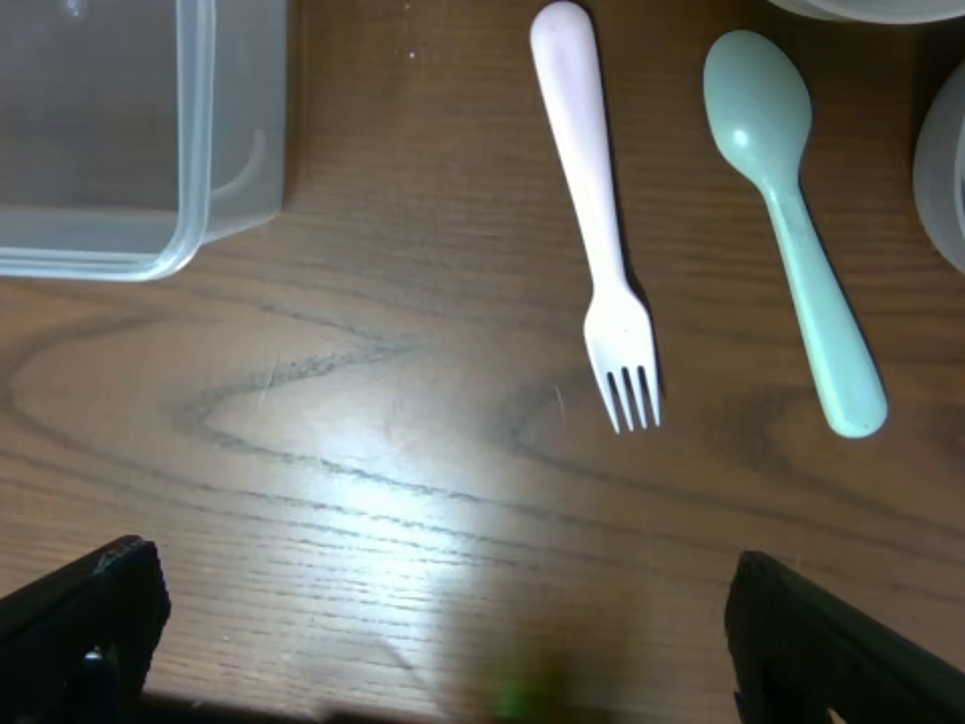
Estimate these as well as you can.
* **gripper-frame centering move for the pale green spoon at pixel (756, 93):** right 0.110 metres / up 0.062 metres
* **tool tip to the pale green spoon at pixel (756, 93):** 0.214 metres
